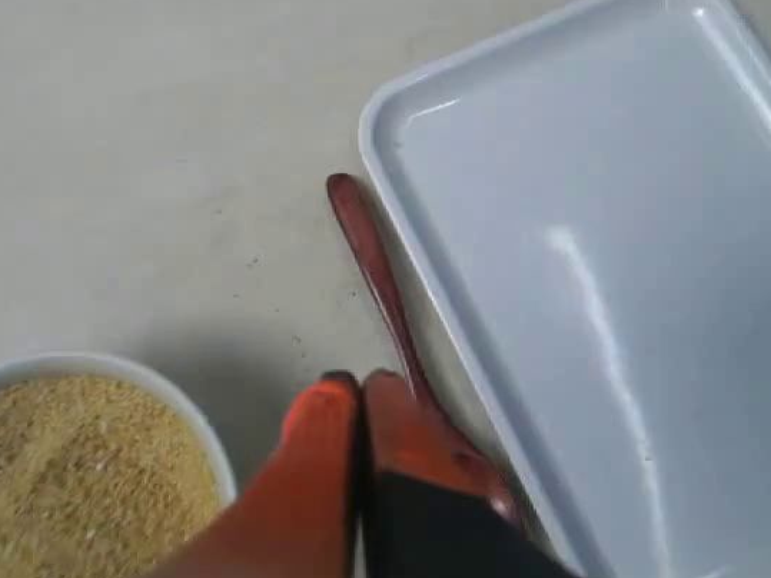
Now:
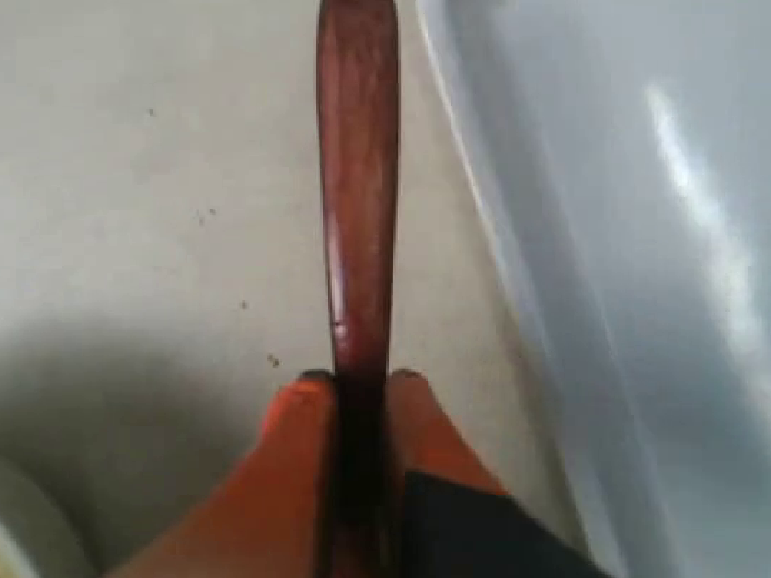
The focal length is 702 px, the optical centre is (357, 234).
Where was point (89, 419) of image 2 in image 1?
[188, 387]
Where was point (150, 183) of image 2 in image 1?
[220, 248]
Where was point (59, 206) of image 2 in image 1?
[166, 265]
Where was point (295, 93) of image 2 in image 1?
[298, 195]
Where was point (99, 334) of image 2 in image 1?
[192, 336]
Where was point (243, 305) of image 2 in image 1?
[277, 310]
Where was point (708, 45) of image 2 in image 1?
[500, 161]
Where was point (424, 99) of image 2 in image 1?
[366, 194]
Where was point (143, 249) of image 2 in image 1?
[217, 285]
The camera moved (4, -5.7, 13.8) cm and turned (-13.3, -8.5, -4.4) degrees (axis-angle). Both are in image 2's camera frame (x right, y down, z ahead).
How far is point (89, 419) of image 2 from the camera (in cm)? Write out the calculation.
Match in image 1: (188, 387)
Lens distortion: small
With the camera's turn undone = (188, 387) rotated by (13.3, 8.5, 4.4) degrees = (293, 211)
Parallax in y = 211 - 419 = -208 px
Pixels from centre = 211 - 234 = -23 px
Depth = (focal length * move down - pixels from centre * move ahead) / parallax = (702 * (-5.7) - (-23) * 13.8) / (-208) = (-4001.4 - (-317.4)) / (-208) = -3684 / (-208) = 17.7 cm
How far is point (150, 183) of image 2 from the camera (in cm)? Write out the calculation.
Match in image 1: (220, 248)
Lens distortion: small
With the camera's turn undone = (220, 248) rotated by (13.3, 8.5, 4.4) degrees = (330, 77)
Parallax in x = 330 - 150 = 180 px
Pixels from centre = 330 - 357 = -27 px
Depth = (focal length * move right - pixels from centre * move ahead) / parallax = (702 * 4 - (-27) * 13.8) / 180 = (2808 - (-372.6)) / 180 = 3180.6 / 180 = 17.7 cm
